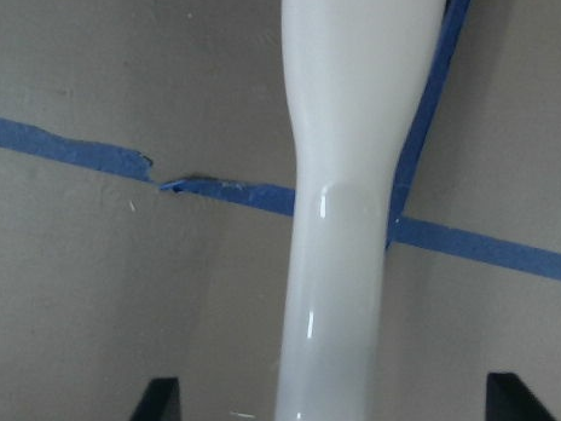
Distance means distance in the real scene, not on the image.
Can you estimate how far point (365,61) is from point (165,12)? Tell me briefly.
Between point (165,12) and point (365,61), the distance is 0.081 m.
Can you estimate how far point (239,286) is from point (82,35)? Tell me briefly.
Between point (82,35) and point (239,286), the distance is 0.100 m.
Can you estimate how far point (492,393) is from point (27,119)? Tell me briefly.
Between point (27,119) and point (492,393), the distance is 0.164 m.
